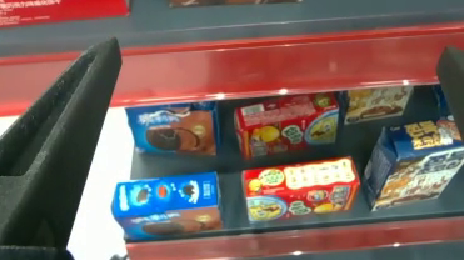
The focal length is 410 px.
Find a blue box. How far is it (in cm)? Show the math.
Pixel: (164, 206)
Edges: (113, 213), (217, 202)
Size in the image = sqrt((217 - 113)**2 + (213 - 202)**2) = 105 px
Real size ~ 12.2 cm
Distance from the camera = focal length * real size / size in the image = 410 * 12.2 / 105 = 47.6 cm
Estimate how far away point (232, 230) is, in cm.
51.1
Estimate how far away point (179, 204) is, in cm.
47.0
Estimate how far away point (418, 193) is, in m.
0.514
